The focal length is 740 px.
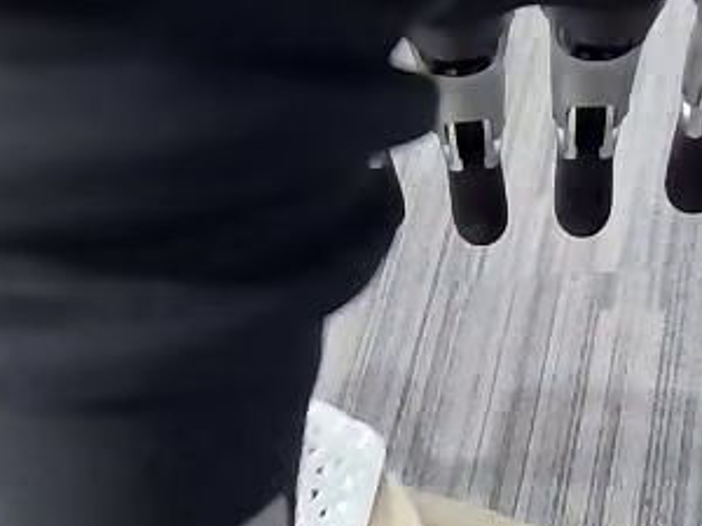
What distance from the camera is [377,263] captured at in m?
0.07

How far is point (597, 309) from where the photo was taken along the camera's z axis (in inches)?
27.27

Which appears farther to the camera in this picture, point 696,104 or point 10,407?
point 696,104

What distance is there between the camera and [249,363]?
0.06m

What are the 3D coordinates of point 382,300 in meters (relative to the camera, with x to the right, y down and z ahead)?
(0.036, 0.043, 0.836)

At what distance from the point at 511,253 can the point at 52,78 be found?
750 mm

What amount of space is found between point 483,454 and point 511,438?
3.2 cm

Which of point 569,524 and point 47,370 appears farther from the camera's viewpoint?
point 569,524

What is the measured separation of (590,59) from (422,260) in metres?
0.69

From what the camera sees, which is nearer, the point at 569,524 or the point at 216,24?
the point at 216,24

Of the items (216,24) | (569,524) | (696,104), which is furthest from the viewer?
(569,524)

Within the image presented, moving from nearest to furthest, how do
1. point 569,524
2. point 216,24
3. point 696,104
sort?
point 216,24 < point 696,104 < point 569,524

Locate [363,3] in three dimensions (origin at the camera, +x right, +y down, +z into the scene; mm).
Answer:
(1, -19, 57)

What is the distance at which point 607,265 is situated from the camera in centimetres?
71.1

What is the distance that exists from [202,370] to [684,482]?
61.2 cm

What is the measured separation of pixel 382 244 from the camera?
66 millimetres

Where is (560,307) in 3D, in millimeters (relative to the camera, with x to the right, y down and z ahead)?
(209, 44, 715)

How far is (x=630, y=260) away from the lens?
69.9 cm

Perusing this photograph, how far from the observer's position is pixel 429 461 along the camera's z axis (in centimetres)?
71.3

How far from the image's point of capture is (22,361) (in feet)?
0.19

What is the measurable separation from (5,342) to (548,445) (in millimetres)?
651

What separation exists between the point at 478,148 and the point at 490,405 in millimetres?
566

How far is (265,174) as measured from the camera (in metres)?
0.06
